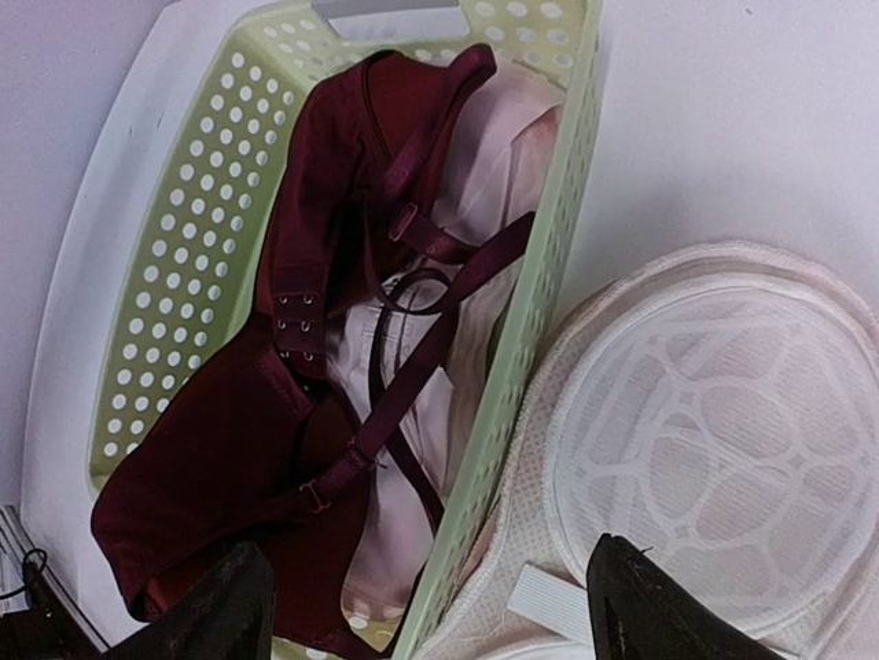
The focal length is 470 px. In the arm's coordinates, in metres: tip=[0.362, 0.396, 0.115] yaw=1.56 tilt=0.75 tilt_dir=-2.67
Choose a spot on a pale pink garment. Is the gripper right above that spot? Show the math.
Pale pink garment: at (508, 124)
Where the gripper would land: (528, 498)
Error right in the picture ≈ 0.007 m (measured parallel to the ground, though from here the point appears left of the landing spot)
Error up in the picture ≈ 0.150 m
Picture right, in the arm's axes = (cos(yaw), sin(yaw)) = (cos(1.56), sin(1.56)) = (0.011, 1.000)
Picture up, in the arm's axes = (-sin(yaw), cos(yaw)) = (-1.000, 0.011)
Move = error right · picture right + error up · picture up = 0.007 · (0.011, 1.000) + 0.150 · (-1.000, 0.011) = (-0.150, 0.009) m
Goal = tip + move = (0.362, 0.396) + (-0.150, 0.009) = (0.212, 0.405) m
Length of the move = √((-0.150)² + 0.009²) = 0.150 m
Lined up (within 0.02 m)? 0.150 ≥ 0.02, so no
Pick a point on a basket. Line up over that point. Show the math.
Basket: at (179, 303)
Where the gripper would land: (528, 498)
Error right in the picture ≈ -0.186 m
Error up in the picture ≈ 0.097 m
Picture right, in the arm's axes = (cos(yaw), sin(yaw)) = (cos(1.56), sin(1.56)) = (0.011, 1.000)
Picture up, in the arm's axes = (-sin(yaw), cos(yaw)) = (-1.000, 0.011)
Move = error right · picture right + error up · picture up = -0.186 · (0.011, 1.000) + 0.097 · (-1.000, 0.011) = (-0.099, -0.185) m
Goal = tip + move = (0.362, 0.396) + (-0.099, -0.185) = (0.263, 0.211) m
Length of the move = √((-0.099)² + (-0.185)²) = 0.210 m
Lined up already (within 0.02 m)? 0.210 ≥ 0.02, so no
